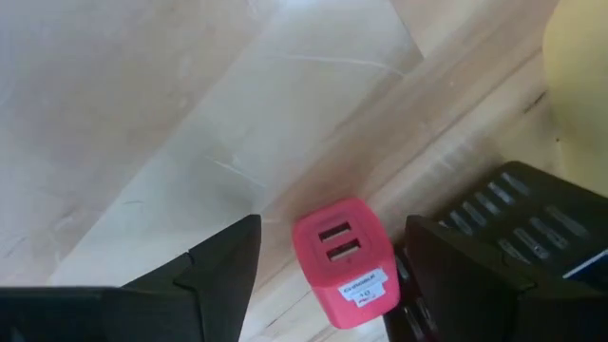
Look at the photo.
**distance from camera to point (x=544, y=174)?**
That's 5 inches.

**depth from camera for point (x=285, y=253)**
5 inches, roughly.

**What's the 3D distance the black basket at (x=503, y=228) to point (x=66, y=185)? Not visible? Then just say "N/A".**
That's roughly 6 inches.

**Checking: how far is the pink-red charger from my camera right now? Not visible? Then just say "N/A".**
Somewhere near 4 inches.

